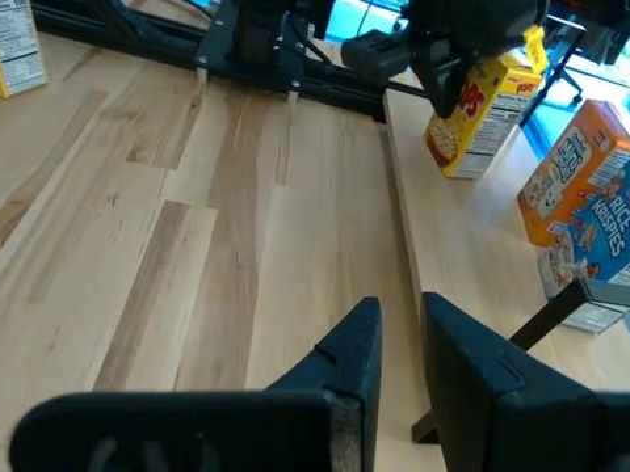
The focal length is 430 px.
What's the z-distance of the spot at (x=328, y=62) from the camera (centimeters)? Round it.
56 cm
what is distance of the spot at (x=158, y=180) to the camera
Report lengths in centimeters. Round it.
40 cm
Distance of the spot at (x=479, y=133) relative to the spot at (x=288, y=446) (centimeters)? Round it.
40 cm
